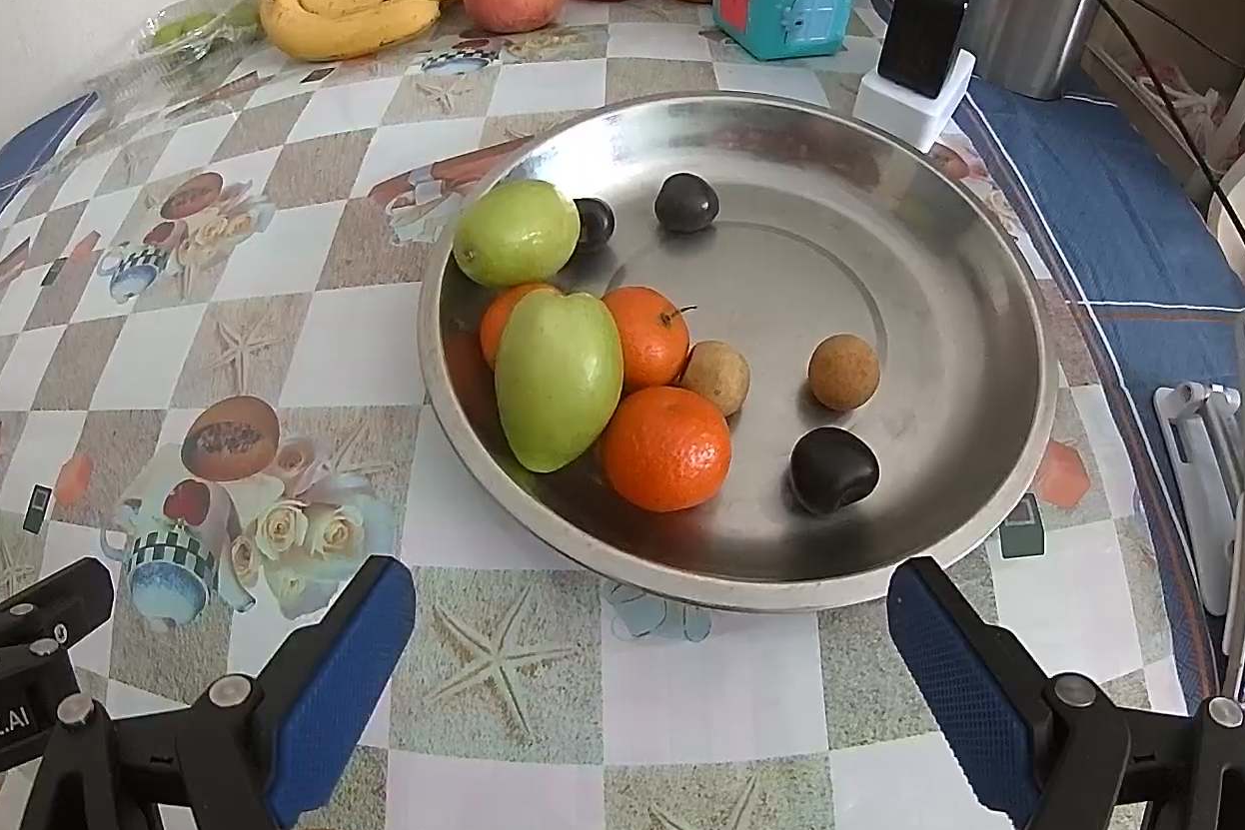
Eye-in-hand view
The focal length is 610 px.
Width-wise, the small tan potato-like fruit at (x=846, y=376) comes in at 2.5 cm.
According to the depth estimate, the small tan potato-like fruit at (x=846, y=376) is 19.9 cm from the camera.
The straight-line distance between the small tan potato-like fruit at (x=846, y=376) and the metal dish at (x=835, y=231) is 9.1 cm.
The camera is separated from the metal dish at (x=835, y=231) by 25.9 cm.
